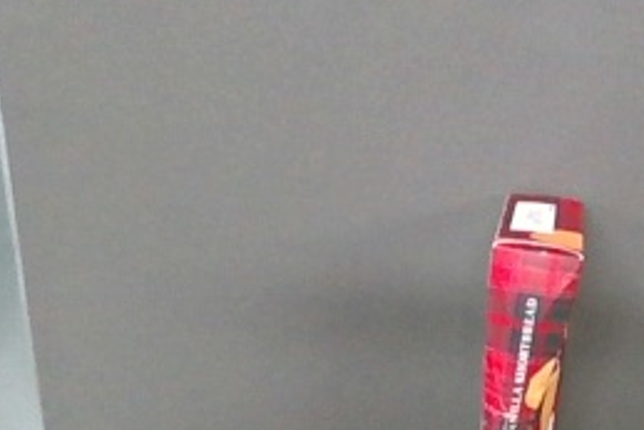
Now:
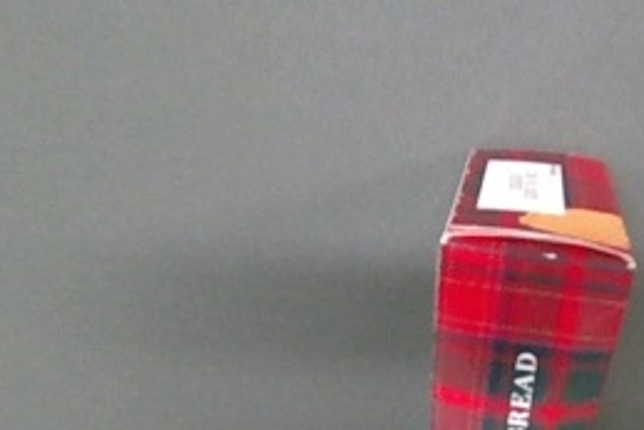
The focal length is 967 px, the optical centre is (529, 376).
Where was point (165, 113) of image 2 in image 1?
[343, 171]
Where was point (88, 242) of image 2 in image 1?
[295, 241]
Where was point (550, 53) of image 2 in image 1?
[554, 142]
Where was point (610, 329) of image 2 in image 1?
[572, 288]
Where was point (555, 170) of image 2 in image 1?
[552, 207]
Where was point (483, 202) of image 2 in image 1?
[513, 226]
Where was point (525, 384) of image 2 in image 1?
[531, 312]
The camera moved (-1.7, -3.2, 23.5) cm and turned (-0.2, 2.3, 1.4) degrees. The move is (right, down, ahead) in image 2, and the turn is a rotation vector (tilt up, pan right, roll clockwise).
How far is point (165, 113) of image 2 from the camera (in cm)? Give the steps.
In image 1: (343, 171)
Lens distortion: small
Without the rotation = (343, 171) rotated by (0.2, -2.3, -1.4) degrees = (297, 171)
Disparity in x = 297 − 165 = 132 px
Pixels from centre = 297 − 529 = -232 px
Depth = (focal length × move right − pixels from centre × move ahead) ÷ disparity = (967 × (-1.7) − (-232) × 23.5) ÷ 132 = (-1643.9 − (-5452)) ÷ 132 = 3808.1 ÷ 132 = 28.8 cm
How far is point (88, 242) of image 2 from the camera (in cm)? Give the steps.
In image 1: (295, 241)
Lens distortion: small
Without the rotation = (295, 241) rotated by (0.2, -2.3, -1.4) degrees = (250, 242)
Disparity in x = 250 − 88 = 162 px
Pixels from centre = 250 − 529 = -279 px
Depth = (focal length × move right − pixels from centre × move ahead) ÷ disparity = (967 × (-1.7) − (-279) × 23.5) ÷ 162 = (-1643.9 − (-6556.5)) ÷ 162 = 4912.6 ÷ 162 = 30.3 cm
